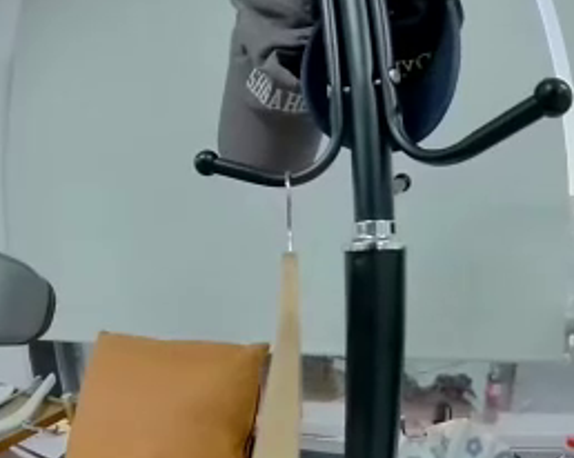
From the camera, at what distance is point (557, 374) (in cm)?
84.6

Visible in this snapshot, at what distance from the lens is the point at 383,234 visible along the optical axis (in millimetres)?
250

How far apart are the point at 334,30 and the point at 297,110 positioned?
0.083 m

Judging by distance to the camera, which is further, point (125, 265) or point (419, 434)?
point (125, 265)

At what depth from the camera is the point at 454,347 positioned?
24.44 inches

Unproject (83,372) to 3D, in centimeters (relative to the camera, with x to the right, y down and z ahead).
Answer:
(-92.1, 59.3, 125.5)

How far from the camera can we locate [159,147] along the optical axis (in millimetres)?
878

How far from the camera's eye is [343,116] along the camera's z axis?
272mm

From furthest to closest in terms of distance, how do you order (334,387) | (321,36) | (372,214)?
(334,387), (321,36), (372,214)

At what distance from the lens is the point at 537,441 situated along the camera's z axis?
0.674 m

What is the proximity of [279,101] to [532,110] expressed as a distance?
221 mm

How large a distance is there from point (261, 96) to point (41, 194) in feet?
3.489

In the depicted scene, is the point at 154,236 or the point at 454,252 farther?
the point at 154,236

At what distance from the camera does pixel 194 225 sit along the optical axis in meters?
0.823

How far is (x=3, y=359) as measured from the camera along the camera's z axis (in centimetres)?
96.7

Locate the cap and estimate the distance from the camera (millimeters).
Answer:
[283,72], 311 millimeters

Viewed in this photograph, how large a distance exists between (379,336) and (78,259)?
3.285ft

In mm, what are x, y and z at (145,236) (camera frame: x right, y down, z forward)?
(-375, 9, 868)
